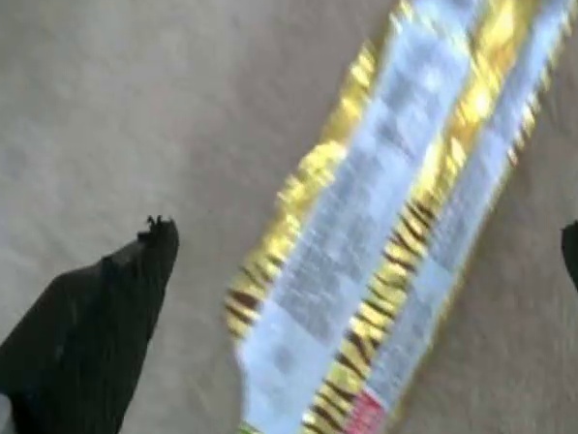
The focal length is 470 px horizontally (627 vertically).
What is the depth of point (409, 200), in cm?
18.0
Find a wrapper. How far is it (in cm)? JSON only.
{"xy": [338, 302], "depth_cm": 18.4}
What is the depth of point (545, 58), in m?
0.18
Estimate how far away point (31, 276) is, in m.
0.22
